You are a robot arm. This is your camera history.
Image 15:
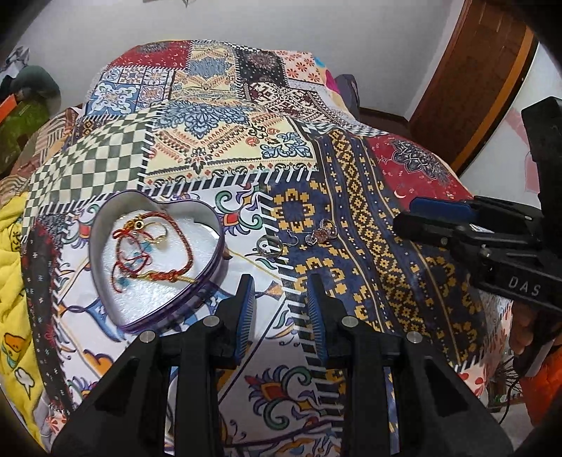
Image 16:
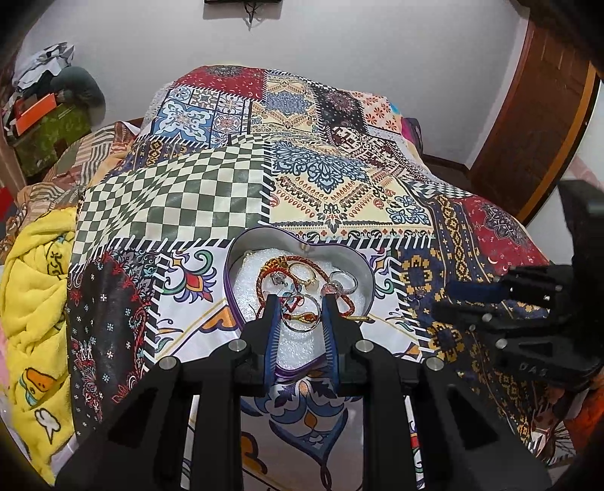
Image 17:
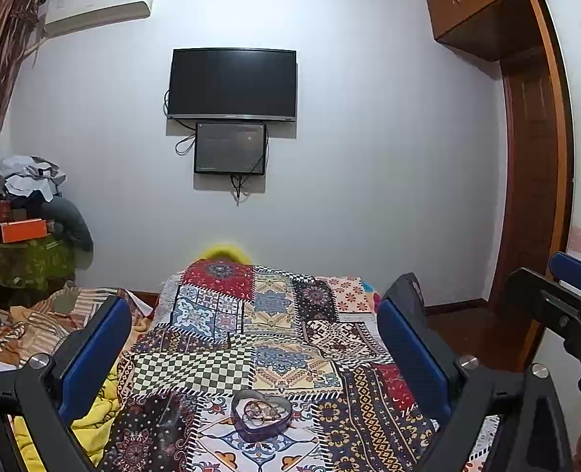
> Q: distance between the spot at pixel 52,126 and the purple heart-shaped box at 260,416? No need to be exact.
207cm
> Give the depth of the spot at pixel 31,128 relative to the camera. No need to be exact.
136cm
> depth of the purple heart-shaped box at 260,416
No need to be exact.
42cm
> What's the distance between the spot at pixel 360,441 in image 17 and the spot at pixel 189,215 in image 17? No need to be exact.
153cm
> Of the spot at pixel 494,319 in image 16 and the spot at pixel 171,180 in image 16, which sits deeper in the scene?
the spot at pixel 171,180 in image 16
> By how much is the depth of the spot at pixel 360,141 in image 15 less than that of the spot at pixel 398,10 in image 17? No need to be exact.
132cm
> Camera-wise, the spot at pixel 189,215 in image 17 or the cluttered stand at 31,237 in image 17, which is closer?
the cluttered stand at 31,237 in image 17
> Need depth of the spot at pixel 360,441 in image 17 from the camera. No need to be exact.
39cm
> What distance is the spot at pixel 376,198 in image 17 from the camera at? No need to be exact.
180cm
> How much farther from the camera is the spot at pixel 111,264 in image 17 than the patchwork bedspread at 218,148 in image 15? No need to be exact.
146cm
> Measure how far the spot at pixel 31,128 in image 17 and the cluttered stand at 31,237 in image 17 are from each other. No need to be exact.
90cm
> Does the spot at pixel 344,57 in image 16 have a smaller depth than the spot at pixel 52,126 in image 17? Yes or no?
yes
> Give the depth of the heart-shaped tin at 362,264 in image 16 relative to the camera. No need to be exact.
16cm
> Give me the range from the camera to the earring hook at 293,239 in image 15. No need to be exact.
19cm
